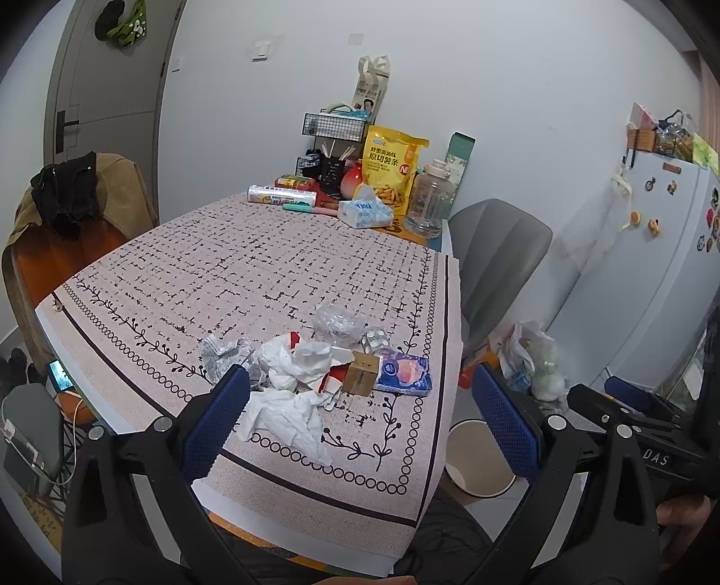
- Would cropping away the right half of the photo leave the part of the white waste bin near (479,457) in it? Answer in JSON.
- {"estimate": "no"}
- The white waste bin near (479,457) should sit in the middle of the final image. Adding canvas is not allowed, only trimming: which side, left or right? Answer in JSON.
- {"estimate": "left"}
